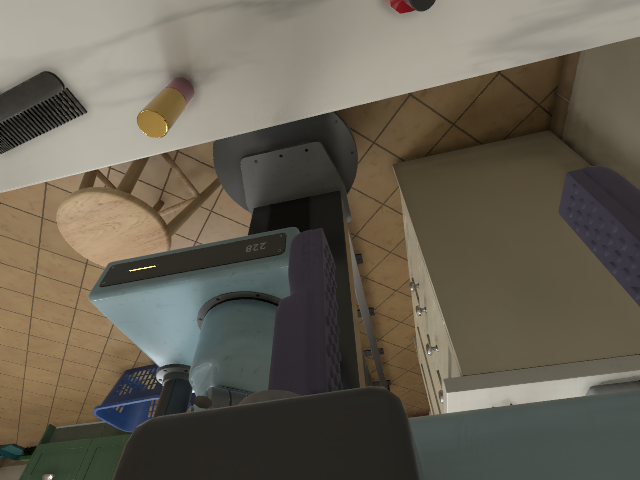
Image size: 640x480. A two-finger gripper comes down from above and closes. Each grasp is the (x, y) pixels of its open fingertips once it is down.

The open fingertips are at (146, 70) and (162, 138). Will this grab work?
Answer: Yes

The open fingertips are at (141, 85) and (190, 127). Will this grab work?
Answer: Yes

